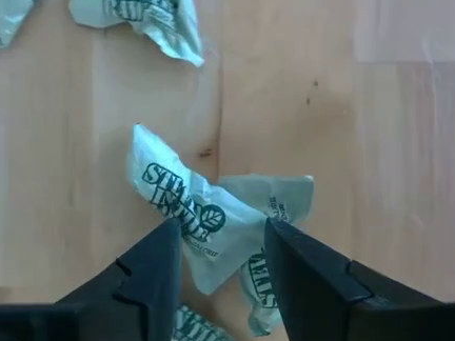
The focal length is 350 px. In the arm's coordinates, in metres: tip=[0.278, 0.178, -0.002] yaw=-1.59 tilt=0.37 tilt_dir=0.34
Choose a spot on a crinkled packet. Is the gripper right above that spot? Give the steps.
Crinkled packet: pixel (222, 223)
Going straight down, the gripper lands at: (231, 237)
Error right in the picture ≈ -0.002 m
Error up in the picture ≈ 0.006 m
Picture right, in the arm's axes = (cos(yaw), sin(yaw)) = (cos(-1.59), sin(-1.59)) = (-0.019, -1.000)
Picture up, in the arm's axes = (-sin(yaw), cos(yaw)) = (1.000, -0.019)
Move = error right × picture right + error up × picture up = -0.002 × (-0.019, -1.000) + 0.006 × (1.000, -0.019) = (0.006, 0.002) m
New position = tip + move = (0.278, 0.178) + (0.006, 0.002) = (0.284, 0.180) m
Length of the move = √(0.006² + 0.002²) = 0.006 m
Lined up (within 0.02 m)? 0.006 < 0.02, so yes
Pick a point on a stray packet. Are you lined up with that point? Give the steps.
Stray packet: pixel (159, 11)
Going straight down, the gripper lands at: (231, 237)
Error right in the picture ≈ -0.022 m
Error up in the picture ≈ 0.070 m
Picture right, in the arm's axes = (cos(yaw), sin(yaw)) = (cos(-1.59), sin(-1.59)) = (-0.019, -1.000)
Picture up, in the arm's axes = (-sin(yaw), cos(yaw)) = (1.000, -0.019)
Move = error right × picture right + error up × picture up = -0.022 × (-0.019, -1.000) + 0.070 × (1.000, -0.019) = (0.070, 0.021) m
New position = tip + move = (0.278, 0.178) + (0.070, 0.021) = (0.348, 0.199) m
Length of the move = √(0.070² + 0.021²) = 0.073 m
Lined up (within 0.02 m)? 0.073 ≥ 0.02, so no
